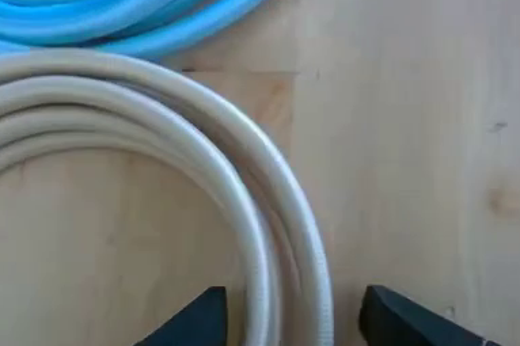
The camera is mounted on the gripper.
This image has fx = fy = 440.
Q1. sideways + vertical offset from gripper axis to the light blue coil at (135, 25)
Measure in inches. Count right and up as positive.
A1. (-1.8, 2.6)

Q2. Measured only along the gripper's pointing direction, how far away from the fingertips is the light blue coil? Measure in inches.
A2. 1.4

